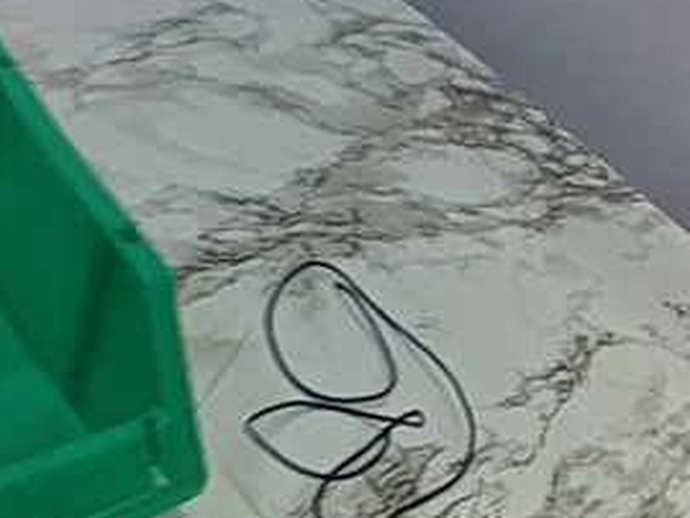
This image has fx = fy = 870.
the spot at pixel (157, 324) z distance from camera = 0.233 meters.
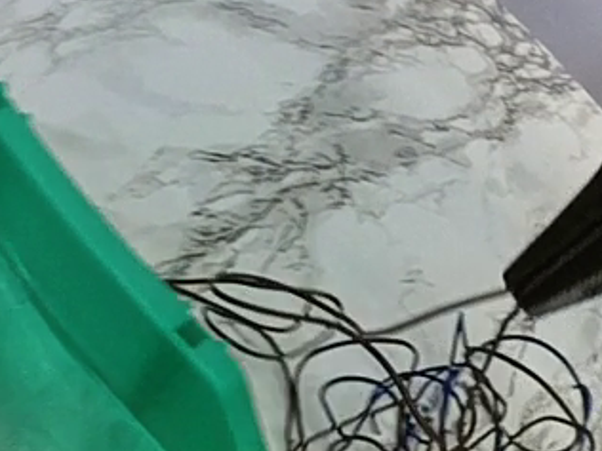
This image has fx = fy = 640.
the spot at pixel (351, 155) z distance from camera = 0.321 meters.
